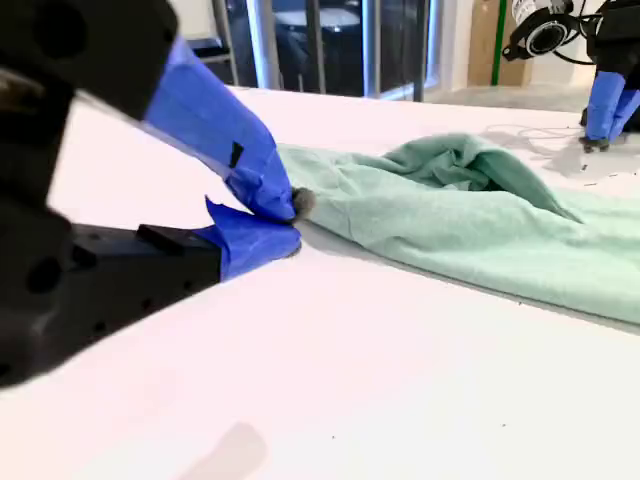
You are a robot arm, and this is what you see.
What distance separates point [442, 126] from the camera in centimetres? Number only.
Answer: 42.8
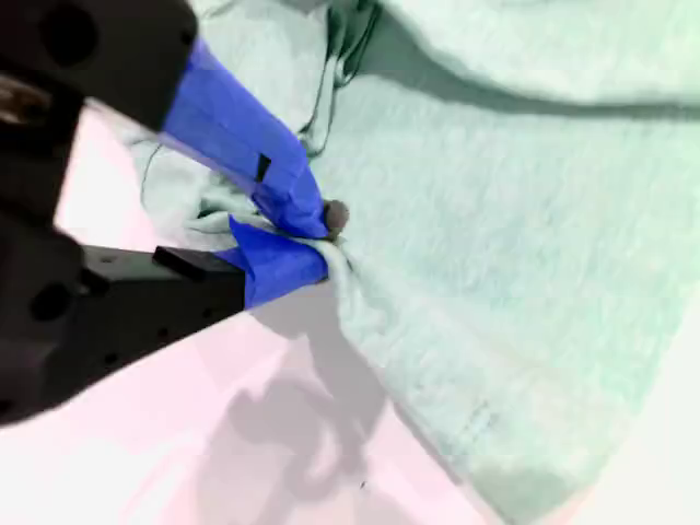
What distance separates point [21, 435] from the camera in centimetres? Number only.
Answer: 23.1
